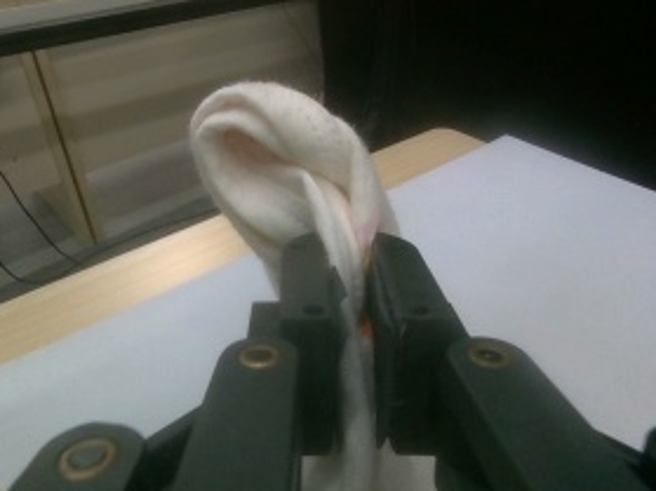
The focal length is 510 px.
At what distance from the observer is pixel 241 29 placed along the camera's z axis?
1.527m

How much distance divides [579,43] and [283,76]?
3.234 ft

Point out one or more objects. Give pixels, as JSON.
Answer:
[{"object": "cloth", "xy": [285, 175]}]

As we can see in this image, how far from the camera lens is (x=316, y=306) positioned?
8.0 centimetres

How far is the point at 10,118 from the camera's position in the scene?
120.3 cm

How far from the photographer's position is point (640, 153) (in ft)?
3.004

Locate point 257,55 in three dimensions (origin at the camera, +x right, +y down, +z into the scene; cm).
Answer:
(-22.5, -60.3, 160.4)

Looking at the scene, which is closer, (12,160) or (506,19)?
(506,19)

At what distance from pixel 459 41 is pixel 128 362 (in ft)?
3.796

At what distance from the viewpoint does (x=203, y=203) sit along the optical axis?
1.721 m

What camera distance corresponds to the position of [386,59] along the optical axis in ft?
4.862

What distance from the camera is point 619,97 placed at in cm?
92.5

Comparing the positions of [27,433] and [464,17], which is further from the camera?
[464,17]

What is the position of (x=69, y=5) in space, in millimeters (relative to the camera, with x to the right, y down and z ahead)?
(-603, -559, 1146)

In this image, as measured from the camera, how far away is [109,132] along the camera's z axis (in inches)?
55.67

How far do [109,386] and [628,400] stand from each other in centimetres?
35.3

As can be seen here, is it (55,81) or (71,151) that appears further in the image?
(71,151)

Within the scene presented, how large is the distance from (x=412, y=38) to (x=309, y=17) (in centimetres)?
40.7
